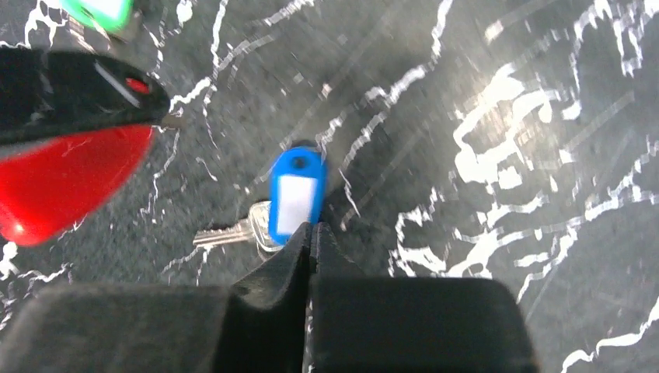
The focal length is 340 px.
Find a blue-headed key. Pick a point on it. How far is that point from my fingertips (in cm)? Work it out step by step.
Where the fingertips would meet: pixel (312, 229), depth ≈ 14.9 cm
Blue-headed key: pixel (294, 195), depth ≈ 14.5 cm
Forward = object depth - fingertip depth = 14.5 - 14.9 = -0.4 cm
Right of the fingertips ≈ -0.8 cm
Down from the fingertips ≈ -1.5 cm
Total distance = √(forward² + right² + down²) = √((-0.4)² + (-0.8)² + (-1.5)²) = 1.7 cm
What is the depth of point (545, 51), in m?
0.11
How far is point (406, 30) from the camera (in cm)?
12.2
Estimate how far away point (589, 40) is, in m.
0.11
